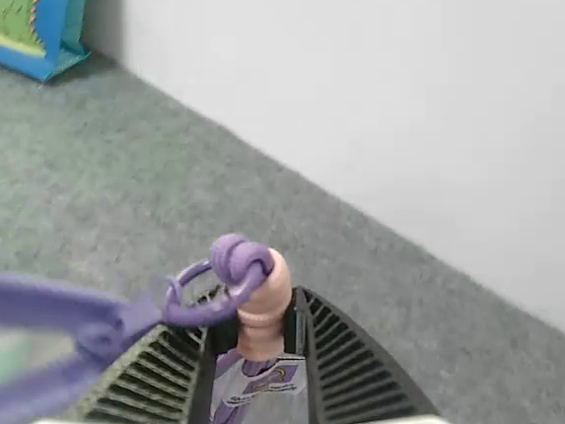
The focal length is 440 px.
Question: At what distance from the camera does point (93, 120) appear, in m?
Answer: 0.472 metres

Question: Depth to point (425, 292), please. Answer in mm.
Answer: 426 millimetres

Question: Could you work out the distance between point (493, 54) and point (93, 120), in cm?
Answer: 39.9 centimetres

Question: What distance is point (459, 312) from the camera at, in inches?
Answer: 16.5 inches

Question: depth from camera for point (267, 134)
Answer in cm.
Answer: 53.5 centimetres

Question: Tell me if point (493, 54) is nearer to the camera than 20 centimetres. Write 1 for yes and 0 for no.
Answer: 0

